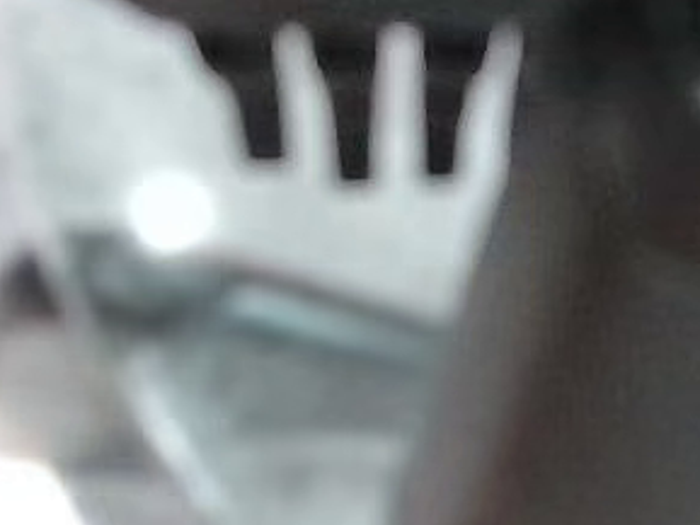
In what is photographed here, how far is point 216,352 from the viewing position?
0.241 metres

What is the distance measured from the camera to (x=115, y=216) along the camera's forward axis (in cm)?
23.6

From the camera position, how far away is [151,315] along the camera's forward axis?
0.772ft

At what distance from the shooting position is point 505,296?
0.210 ft

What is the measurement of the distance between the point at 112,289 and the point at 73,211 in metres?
0.026

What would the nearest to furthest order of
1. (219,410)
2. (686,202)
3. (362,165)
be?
(686,202)
(362,165)
(219,410)

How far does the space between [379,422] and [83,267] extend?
4.23 inches

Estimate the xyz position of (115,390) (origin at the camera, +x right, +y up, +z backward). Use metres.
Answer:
(-0.078, -0.043, -0.252)

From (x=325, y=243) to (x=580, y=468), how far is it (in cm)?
20.8

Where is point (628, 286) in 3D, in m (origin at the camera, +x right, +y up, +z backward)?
(0.020, -0.002, -0.052)

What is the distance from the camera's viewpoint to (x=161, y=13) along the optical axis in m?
0.076

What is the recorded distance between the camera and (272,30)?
7.8 centimetres

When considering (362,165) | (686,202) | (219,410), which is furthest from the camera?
(219,410)

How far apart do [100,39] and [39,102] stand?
32 millimetres

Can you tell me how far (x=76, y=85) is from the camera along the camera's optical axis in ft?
0.797

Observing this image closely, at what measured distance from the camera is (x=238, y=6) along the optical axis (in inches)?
2.83

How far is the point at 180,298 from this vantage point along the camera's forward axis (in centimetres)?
23.9

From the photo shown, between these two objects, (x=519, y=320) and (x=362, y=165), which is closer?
(x=519, y=320)

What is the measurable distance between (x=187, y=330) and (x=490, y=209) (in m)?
0.186

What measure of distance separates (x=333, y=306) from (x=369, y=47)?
17.2cm

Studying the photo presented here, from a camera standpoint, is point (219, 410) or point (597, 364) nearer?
point (597, 364)

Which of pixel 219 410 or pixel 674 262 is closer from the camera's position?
pixel 674 262

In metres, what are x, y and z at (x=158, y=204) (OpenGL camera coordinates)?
(-0.062, 0.019, -0.244)
